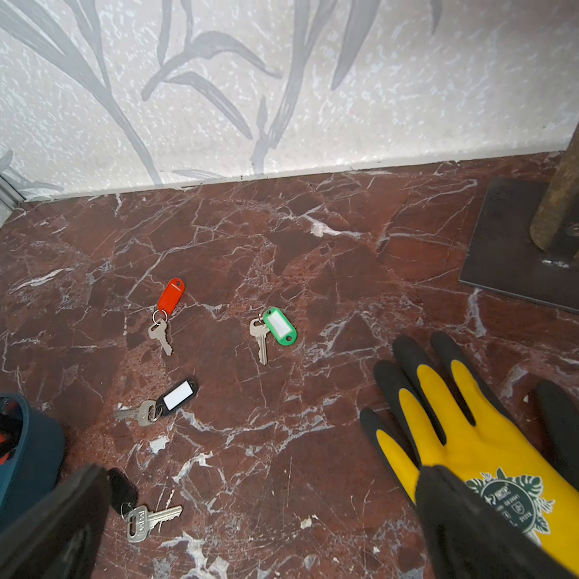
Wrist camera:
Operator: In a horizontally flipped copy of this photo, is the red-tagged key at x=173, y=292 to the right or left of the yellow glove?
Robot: right
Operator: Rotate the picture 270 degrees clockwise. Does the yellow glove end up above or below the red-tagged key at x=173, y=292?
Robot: above
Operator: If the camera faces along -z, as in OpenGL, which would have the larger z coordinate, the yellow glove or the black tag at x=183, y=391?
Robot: the yellow glove
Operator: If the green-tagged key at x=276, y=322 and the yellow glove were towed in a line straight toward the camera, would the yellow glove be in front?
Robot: yes
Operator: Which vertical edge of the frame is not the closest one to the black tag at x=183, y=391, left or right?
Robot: right
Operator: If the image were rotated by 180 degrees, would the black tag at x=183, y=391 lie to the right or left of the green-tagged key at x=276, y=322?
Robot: right
